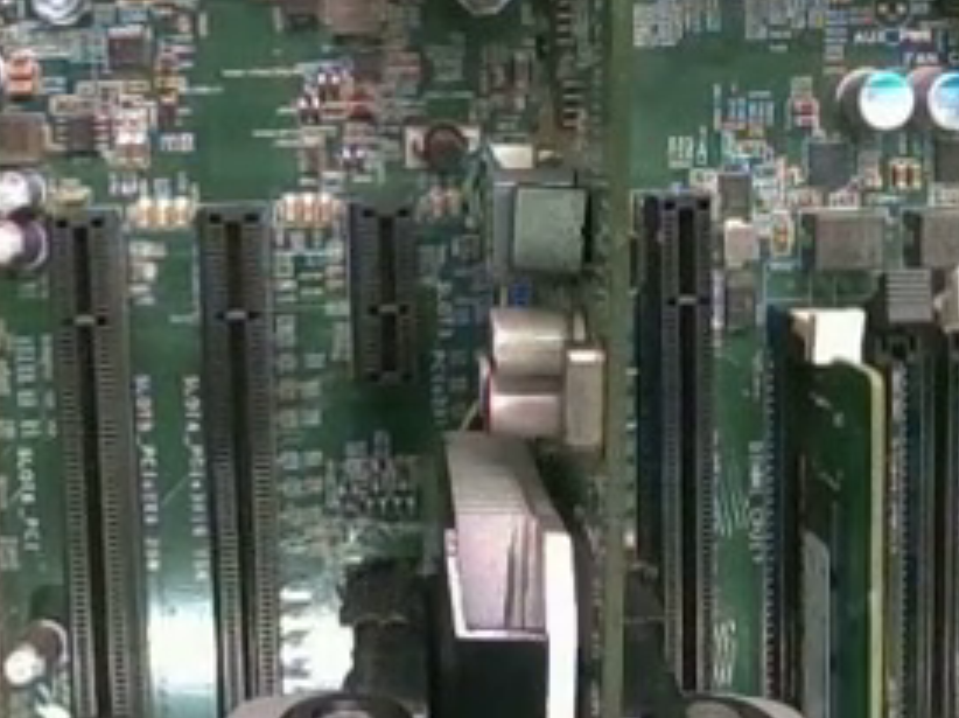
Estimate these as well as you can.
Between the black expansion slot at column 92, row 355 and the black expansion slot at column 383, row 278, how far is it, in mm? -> It comes to 42 mm.
